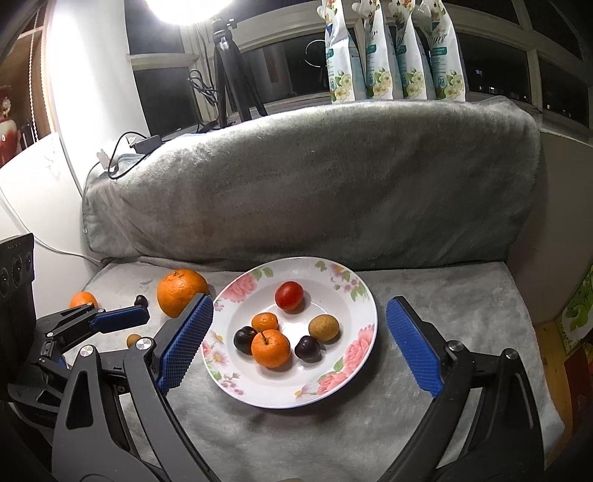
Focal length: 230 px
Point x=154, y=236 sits thirty-four centimetres from the camera.
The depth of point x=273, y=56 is one hundred seventeen centimetres.
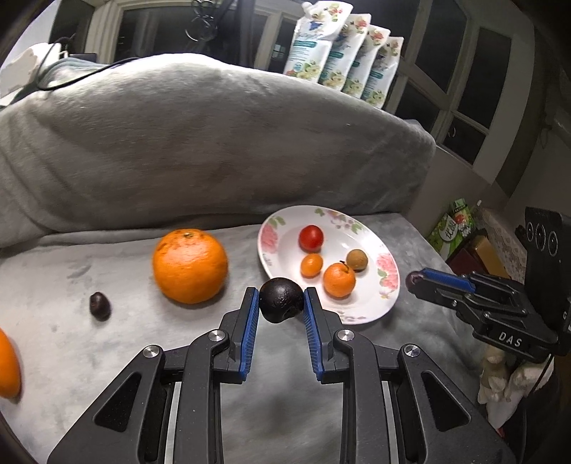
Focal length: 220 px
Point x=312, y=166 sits twenty-seven centimetres from the camera.
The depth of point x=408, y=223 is forty-one centimetres.
